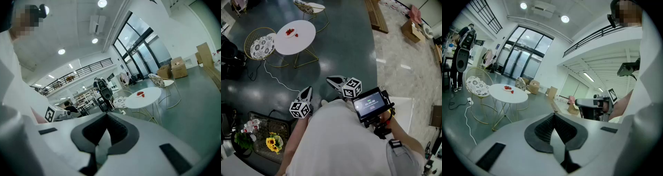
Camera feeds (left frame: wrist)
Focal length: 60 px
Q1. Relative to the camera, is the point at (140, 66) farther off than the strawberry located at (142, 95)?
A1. yes

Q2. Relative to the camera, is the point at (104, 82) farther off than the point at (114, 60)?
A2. no

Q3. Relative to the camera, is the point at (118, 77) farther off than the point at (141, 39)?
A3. yes

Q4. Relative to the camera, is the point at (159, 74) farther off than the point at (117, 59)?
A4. no

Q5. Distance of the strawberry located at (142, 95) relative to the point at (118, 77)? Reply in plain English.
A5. The vector from the point at (118, 77) to the strawberry located at (142, 95) has a length of 531 centimetres.

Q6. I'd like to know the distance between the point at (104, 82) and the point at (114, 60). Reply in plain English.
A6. From the point at (104, 82) to the point at (114, 60) it is 442 centimetres.

